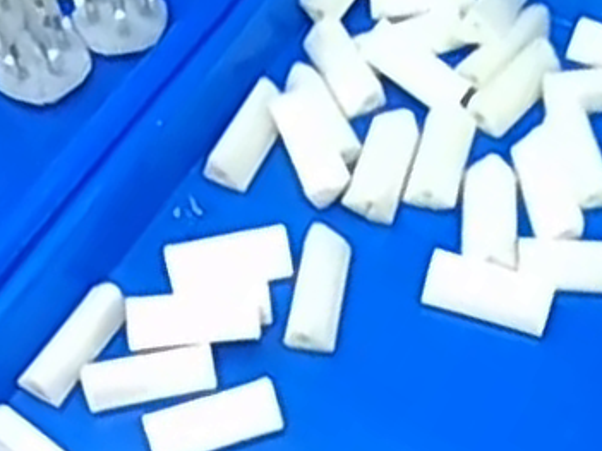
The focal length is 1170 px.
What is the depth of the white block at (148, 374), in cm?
40.9
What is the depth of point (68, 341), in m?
0.414
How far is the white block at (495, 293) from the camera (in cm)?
42.6
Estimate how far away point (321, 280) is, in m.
0.427
